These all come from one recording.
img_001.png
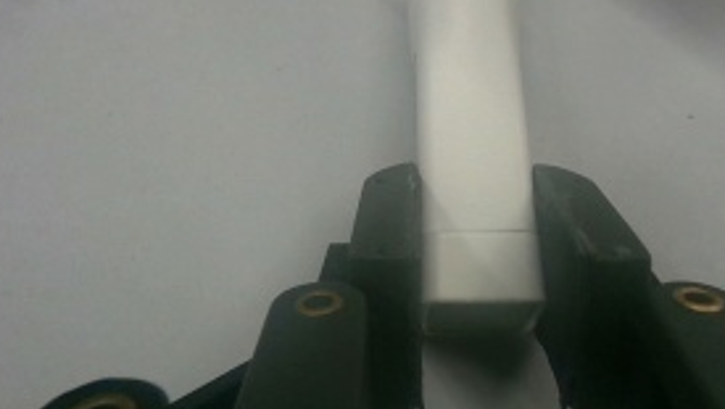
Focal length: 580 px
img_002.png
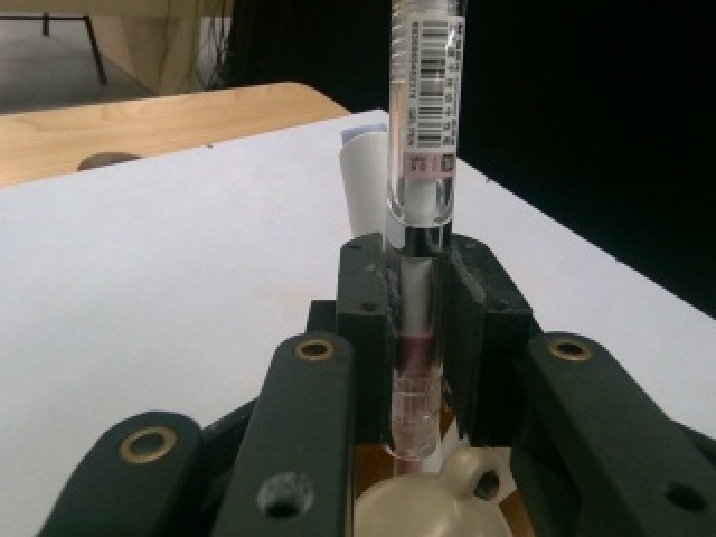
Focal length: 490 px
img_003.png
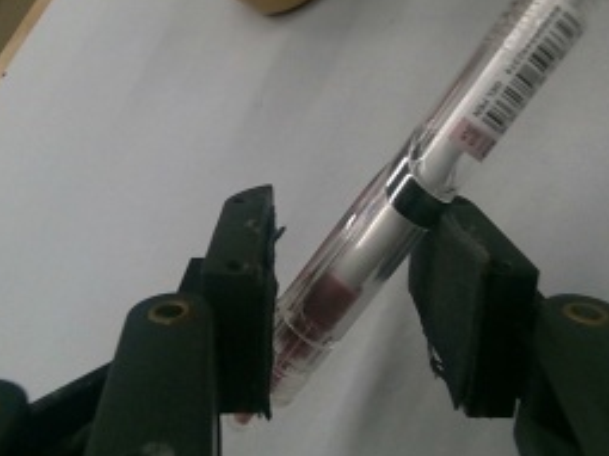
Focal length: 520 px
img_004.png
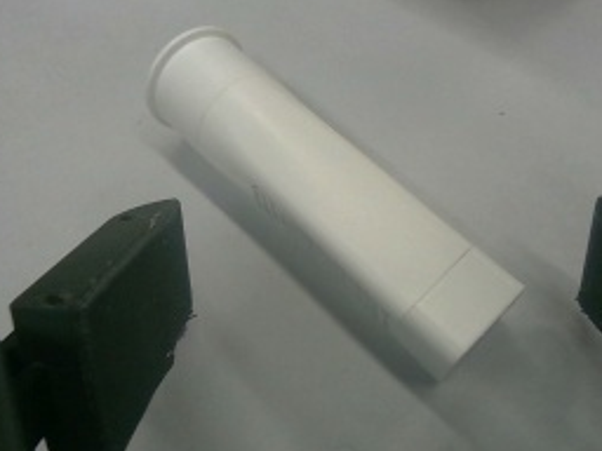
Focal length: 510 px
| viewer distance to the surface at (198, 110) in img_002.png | 39.3 cm. |
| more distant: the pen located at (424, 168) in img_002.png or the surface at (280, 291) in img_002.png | The surface at (280, 291) in img_002.png. |
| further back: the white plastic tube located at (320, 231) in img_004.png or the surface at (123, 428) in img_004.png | The white plastic tube located at (320, 231) in img_004.png. |
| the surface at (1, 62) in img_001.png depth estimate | 14.2 cm. |
